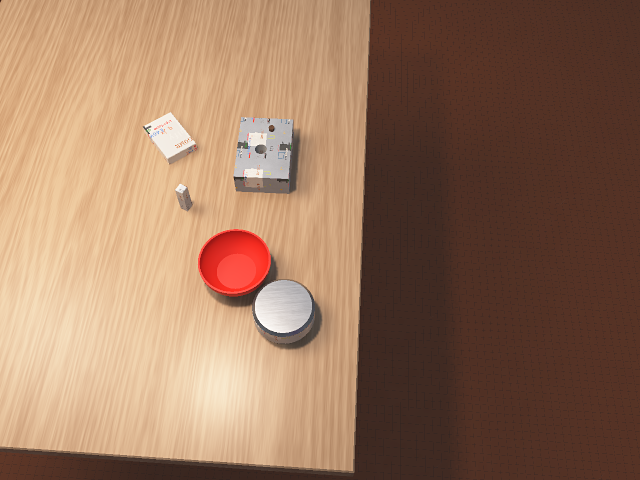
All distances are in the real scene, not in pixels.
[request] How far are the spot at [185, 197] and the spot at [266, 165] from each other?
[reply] About 130 mm
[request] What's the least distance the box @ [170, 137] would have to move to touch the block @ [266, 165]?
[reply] About 70 mm
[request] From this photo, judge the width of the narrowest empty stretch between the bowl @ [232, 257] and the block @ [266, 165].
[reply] About 88 mm
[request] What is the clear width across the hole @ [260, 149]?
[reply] About 18 mm
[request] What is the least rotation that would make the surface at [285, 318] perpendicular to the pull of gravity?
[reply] About 0 degrees
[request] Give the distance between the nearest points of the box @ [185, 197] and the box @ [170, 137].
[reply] About 76 mm
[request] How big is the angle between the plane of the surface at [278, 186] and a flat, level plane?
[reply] About 90 degrees
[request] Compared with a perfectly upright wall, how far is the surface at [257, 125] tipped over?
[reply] About 90 degrees
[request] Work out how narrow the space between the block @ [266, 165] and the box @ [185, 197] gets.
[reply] About 69 mm
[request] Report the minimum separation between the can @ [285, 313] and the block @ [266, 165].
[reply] About 161 mm
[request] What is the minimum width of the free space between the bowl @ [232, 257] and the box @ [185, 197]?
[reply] About 79 mm
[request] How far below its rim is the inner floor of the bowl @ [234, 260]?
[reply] About 33 mm
